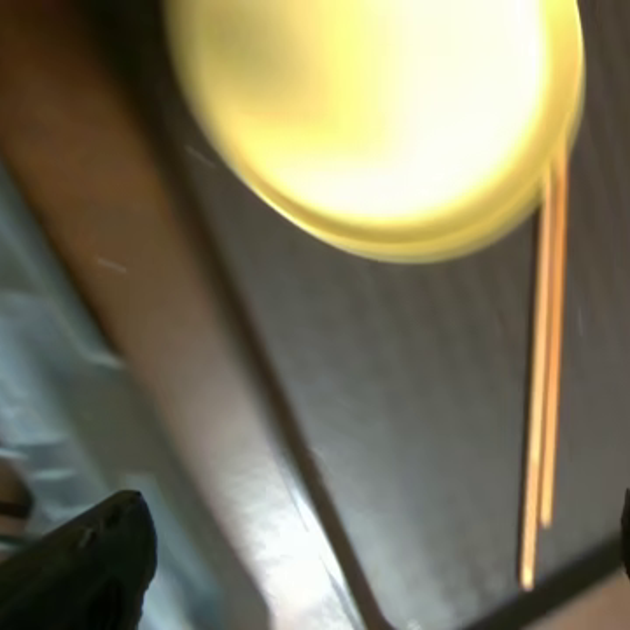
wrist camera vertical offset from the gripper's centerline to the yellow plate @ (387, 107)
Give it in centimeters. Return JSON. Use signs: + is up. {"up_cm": 4.3}
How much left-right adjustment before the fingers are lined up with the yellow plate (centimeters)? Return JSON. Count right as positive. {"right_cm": 0.3}
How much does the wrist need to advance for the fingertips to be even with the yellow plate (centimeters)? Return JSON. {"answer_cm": 20.6}
